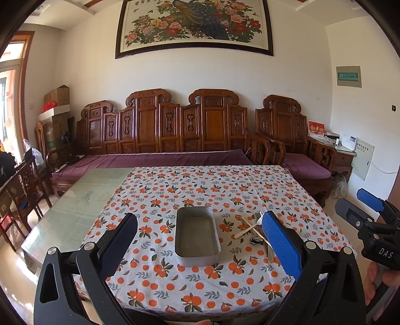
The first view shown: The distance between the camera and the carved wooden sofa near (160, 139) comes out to 155.5 cm.
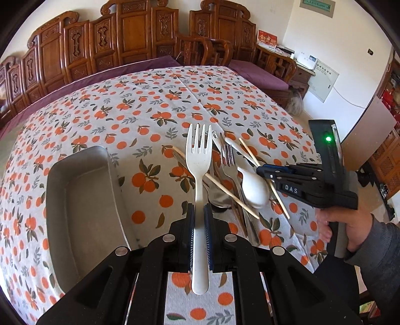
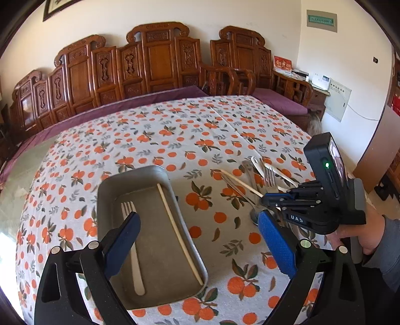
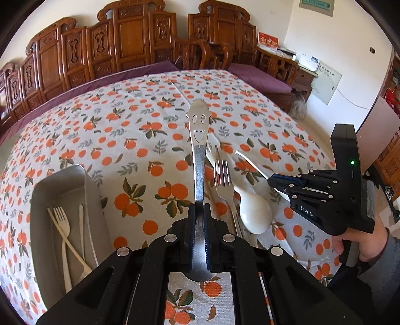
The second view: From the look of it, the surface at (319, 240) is 20.8 cm from the camera.
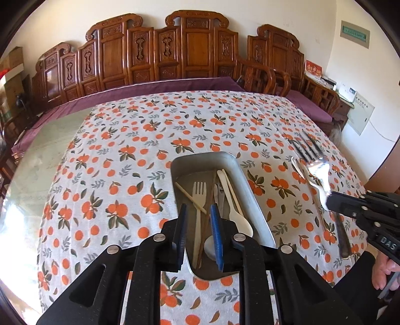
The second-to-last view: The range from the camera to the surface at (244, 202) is 20.5 cm.
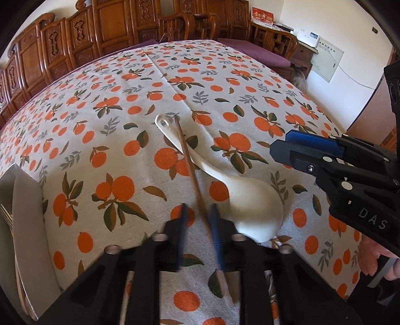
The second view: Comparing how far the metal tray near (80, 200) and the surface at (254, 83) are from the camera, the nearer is the metal tray near (80, 200).
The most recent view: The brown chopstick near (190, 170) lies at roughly 15.2 cm from the camera.
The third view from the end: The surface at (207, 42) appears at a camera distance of 56.8 cm.
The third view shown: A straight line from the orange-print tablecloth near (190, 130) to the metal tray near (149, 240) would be 32.7 cm long.
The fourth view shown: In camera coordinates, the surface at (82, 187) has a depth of 20.2 cm.
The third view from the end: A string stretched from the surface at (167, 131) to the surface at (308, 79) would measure 165.3 cm.
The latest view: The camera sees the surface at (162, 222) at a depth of 12.3 cm.
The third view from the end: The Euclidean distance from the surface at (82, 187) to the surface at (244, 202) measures 25.8 cm.
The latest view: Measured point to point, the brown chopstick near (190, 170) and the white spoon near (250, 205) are 6.7 cm apart.
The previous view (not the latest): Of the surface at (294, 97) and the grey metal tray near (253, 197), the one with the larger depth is the surface at (294, 97).
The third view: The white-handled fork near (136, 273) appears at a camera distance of 16.8 cm.
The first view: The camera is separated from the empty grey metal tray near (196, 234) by 47.7 cm.
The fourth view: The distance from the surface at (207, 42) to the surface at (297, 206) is 79.6 cm.
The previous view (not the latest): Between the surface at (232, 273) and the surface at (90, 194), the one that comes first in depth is the surface at (232, 273).
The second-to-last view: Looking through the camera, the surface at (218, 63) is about 106.4 cm away.
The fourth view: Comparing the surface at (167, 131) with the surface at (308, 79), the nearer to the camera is the surface at (167, 131).
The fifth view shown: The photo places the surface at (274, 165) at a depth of 35.3 cm.
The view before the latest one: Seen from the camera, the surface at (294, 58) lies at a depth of 104.6 cm.
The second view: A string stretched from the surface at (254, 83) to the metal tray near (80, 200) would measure 104.1 cm.
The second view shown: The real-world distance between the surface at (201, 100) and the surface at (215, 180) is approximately 26.6 cm.
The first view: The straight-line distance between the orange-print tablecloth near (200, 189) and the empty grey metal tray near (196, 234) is 27.7 cm.
